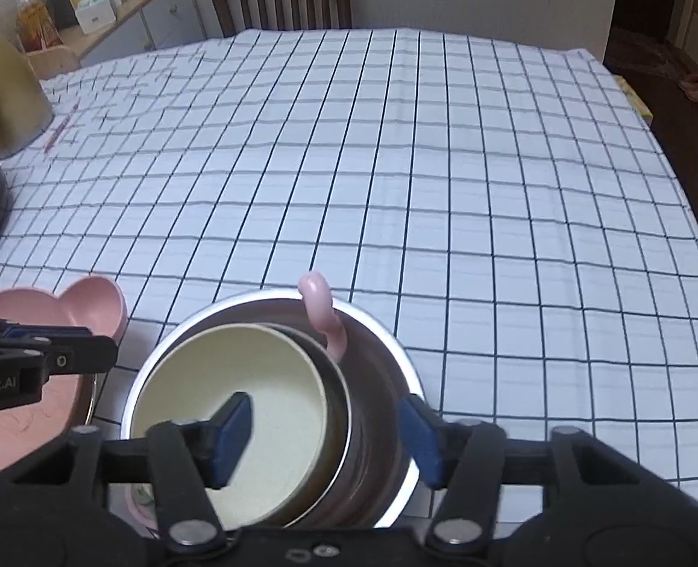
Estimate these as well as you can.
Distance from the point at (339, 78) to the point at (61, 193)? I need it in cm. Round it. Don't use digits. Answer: Forty centimetres
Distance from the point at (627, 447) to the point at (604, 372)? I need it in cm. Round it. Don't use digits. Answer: Six centimetres
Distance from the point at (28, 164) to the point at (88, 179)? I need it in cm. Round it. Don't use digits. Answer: Eighteen centimetres
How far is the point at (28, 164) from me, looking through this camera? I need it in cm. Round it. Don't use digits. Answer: Fifty-five centimetres
